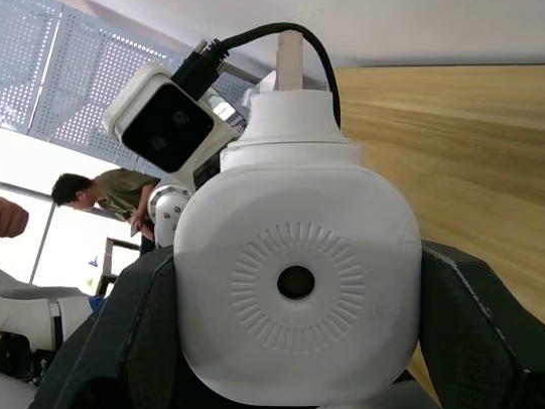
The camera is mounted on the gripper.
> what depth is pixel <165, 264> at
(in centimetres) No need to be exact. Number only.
8
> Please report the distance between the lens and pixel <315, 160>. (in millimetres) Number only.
89
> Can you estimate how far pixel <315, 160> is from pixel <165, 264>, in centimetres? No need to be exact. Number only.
4
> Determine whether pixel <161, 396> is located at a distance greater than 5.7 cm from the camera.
yes
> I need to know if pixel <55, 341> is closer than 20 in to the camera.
yes
